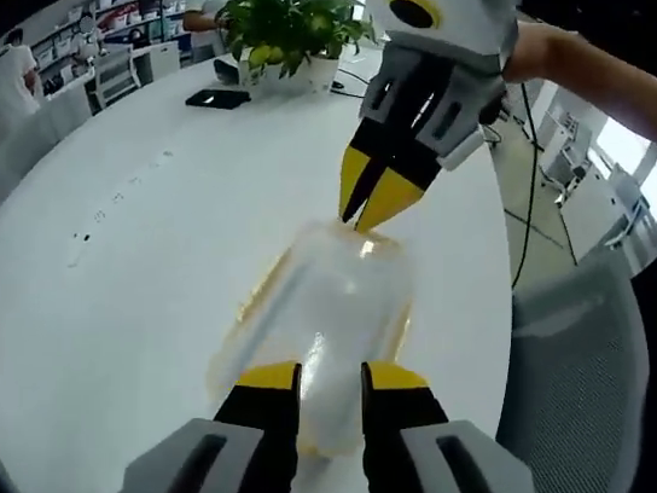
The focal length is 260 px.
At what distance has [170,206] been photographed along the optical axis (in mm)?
299

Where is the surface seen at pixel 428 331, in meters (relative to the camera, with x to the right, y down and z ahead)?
(0.104, 0.089, 0.243)

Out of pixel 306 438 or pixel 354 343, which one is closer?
pixel 306 438

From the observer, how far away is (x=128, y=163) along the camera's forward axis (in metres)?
0.35

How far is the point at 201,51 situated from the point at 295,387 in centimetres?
161.6

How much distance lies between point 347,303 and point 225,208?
0.19 metres

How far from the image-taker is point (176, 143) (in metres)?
0.39

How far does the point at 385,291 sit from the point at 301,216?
5.37 inches

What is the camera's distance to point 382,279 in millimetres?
275

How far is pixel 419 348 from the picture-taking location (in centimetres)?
23.1

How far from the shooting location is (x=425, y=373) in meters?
0.21

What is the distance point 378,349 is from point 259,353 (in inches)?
4.38

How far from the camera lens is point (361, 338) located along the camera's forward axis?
0.23 m

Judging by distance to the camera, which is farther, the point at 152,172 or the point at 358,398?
the point at 152,172

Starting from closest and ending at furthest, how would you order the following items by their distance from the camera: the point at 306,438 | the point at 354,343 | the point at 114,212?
1. the point at 306,438
2. the point at 354,343
3. the point at 114,212

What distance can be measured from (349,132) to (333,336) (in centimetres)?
39.1

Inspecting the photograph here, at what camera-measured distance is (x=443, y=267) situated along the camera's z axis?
296 millimetres

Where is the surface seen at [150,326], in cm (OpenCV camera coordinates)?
(-18.0, 8.1, 20.3)

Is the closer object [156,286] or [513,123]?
[156,286]

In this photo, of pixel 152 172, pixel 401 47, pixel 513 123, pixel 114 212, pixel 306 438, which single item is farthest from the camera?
pixel 513 123

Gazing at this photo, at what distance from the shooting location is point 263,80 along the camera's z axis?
54.5 cm

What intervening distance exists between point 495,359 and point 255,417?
280mm

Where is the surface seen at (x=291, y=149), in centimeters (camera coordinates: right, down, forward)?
(-6.2, -16.3, 40.5)
